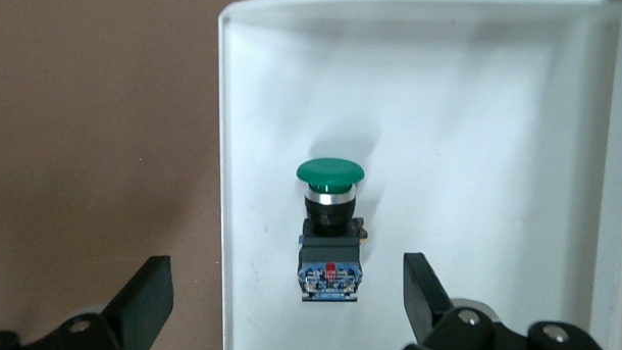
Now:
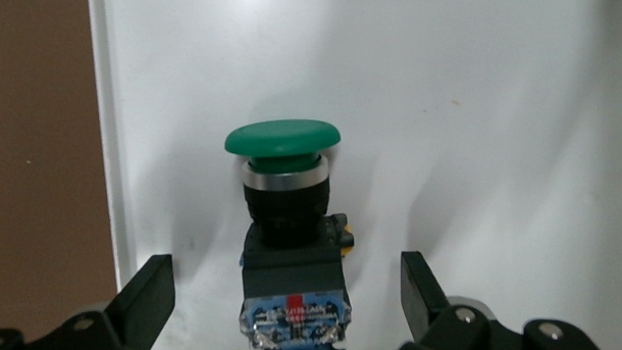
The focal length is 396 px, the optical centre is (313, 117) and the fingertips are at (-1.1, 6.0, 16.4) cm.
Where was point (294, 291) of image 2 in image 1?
[330, 261]
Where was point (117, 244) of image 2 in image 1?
[223, 225]
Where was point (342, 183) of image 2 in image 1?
[362, 198]
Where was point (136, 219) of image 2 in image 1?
[234, 211]
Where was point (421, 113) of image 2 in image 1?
[415, 159]
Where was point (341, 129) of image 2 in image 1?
[365, 168]
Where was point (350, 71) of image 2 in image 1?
[373, 130]
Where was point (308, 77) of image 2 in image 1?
[347, 132]
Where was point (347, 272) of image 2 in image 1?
[361, 253]
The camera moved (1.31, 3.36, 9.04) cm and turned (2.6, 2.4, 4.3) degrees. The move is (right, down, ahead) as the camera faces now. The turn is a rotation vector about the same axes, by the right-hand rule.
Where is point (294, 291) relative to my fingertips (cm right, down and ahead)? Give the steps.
Same point in image 1: (330, 261)
Lens distortion: small
With the camera's turn undone = (330, 261) rotated by (-2.6, -2.4, -4.3) degrees = (325, 280)
Shift in x = 325 − 294 = 31 px
Pixels from centre = 325 − 313 = 12 px
Depth = (focal length × move right − pixels from centre × move ahead) / shift = (396 × 1.31 − 12 × 9.04) / 31 = (518.76 − 108.48) / 31 = 410.28 / 31 = 13.2 cm
Right of the camera = (x − centre x) × depth / focal length = (294 − 313) × 13.2 / 396 = -0.6 cm
Down from the camera = (y − centre y) × depth / focal length = (291 − 117) × 13.2 / 396 = 5.8 cm
Offset = (right, down, depth) − fingertips = (-0.6, 5.8, 13.2) − (-1.1, 6.0, 16.4) = (0.5, -0.2, -3.2) cm
Between the fingers? maybe
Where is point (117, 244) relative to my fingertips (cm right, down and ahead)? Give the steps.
Same point in image 1: (223, 225)
Lens distortion: small
With the camera's turn undone = (223, 225) rotated by (-2.6, -2.4, -4.3) degrees = (213, 253)
Shift in x = 213 − 117 = 96 px
Pixels from centre = 213 − 313 = -100 px
Depth = (focal length × move right − pixels from centre × move ahead) / shift = (396 × 1.31 − (-100) × 9.04) / 96 = (518.76 − (-904)) / 96 = 1422.76 / 96 = 14.8 cm
Right of the camera = (x − centre x) × depth / focal length = (117 − 313) × 14.8 / 396 = -7.3 cm
Down from the camera = (y − centre y) × depth / focal length = (244 − 117) × 14.8 / 396 = 4.7 cm
Offset = (right, down, depth) − fingertips = (-7.3, 4.7, 14.8) − (-1.1, 6.0, 16.4) = (-6.2, -1.3, -1.6) cm
Between the fingers? no
